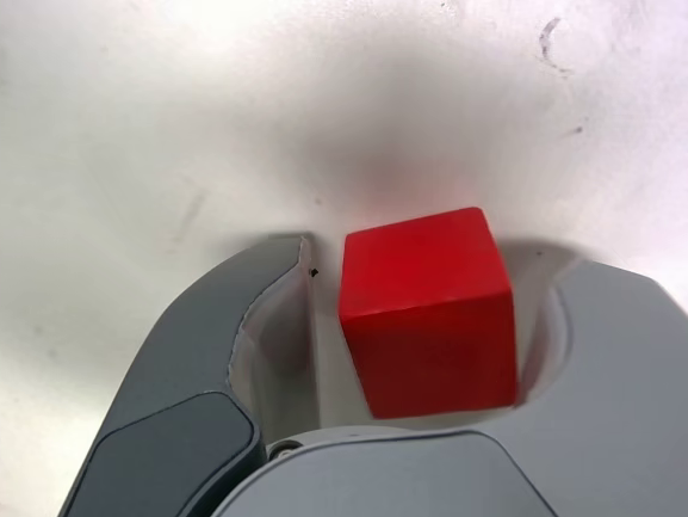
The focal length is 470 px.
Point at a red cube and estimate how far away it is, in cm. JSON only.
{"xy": [427, 312], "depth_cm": 10.5}
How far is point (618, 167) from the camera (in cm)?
12.2
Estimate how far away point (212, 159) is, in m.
0.13
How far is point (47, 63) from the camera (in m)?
0.12
